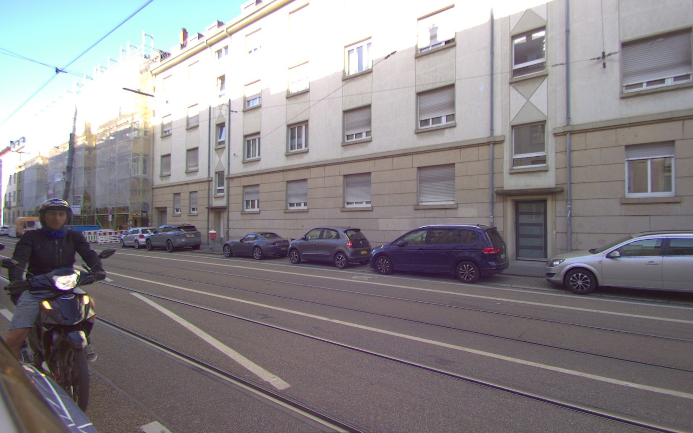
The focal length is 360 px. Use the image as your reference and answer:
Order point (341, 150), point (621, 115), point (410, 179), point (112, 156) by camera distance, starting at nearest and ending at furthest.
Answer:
point (621, 115) → point (410, 179) → point (341, 150) → point (112, 156)

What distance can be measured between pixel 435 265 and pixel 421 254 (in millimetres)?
532

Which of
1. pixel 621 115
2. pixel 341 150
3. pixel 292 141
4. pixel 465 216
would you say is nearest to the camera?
pixel 621 115

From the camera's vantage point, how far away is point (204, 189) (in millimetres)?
26077

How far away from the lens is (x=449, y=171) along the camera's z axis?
15.0 m

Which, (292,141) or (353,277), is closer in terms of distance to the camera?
(353,277)

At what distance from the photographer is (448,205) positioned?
1468 centimetres

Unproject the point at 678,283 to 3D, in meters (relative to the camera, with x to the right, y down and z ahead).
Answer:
(7.13, 1.41, 7.60)

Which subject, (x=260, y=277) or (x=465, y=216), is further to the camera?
(x=465, y=216)

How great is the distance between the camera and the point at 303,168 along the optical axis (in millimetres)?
19902

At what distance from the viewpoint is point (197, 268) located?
42.2ft

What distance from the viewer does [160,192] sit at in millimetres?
30237

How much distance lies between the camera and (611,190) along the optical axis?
11451mm

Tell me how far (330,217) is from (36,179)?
5066cm

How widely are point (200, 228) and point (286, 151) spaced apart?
1006 centimetres

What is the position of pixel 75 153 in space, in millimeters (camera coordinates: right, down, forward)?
(-28445, -6383, 38539)

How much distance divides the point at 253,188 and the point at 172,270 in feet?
36.2

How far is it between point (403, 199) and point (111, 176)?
28.6 metres

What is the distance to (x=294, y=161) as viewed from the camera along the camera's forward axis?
20466mm

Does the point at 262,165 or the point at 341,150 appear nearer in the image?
the point at 341,150

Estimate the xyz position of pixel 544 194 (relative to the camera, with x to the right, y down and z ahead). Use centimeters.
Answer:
(714, -72, 1261)

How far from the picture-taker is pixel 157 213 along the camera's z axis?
31.2 meters

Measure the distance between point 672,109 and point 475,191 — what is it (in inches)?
240
